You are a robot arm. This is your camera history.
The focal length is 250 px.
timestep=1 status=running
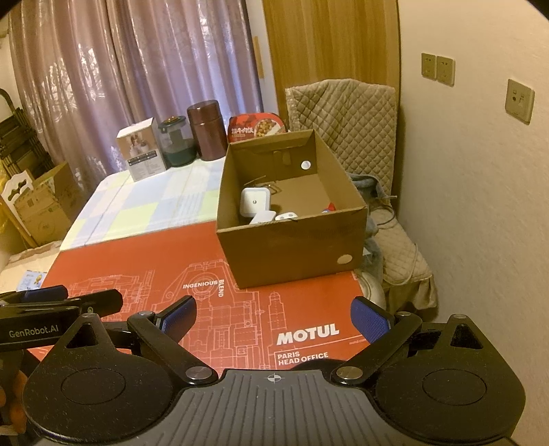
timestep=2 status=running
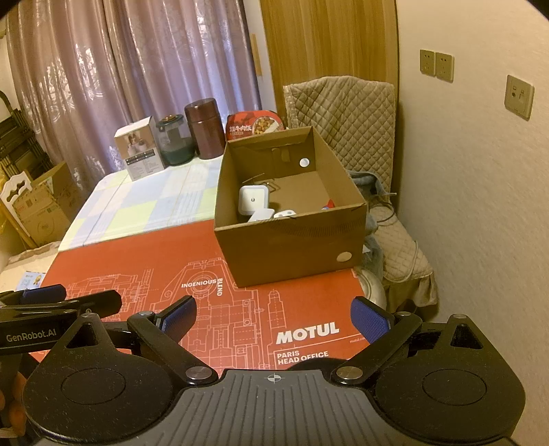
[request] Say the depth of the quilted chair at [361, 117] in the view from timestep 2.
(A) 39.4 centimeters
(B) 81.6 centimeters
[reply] (B)
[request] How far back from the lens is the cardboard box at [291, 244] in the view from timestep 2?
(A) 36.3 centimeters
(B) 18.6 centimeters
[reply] (A)
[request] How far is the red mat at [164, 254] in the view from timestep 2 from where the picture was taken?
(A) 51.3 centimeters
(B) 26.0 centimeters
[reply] (A)
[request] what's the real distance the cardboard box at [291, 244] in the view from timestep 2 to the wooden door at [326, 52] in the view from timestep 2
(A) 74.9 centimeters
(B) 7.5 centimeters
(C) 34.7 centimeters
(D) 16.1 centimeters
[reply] (A)
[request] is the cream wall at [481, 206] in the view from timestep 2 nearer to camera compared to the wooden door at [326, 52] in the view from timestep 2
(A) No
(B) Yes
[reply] (B)
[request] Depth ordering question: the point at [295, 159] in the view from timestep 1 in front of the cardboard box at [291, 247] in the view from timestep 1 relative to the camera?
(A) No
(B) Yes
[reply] (A)
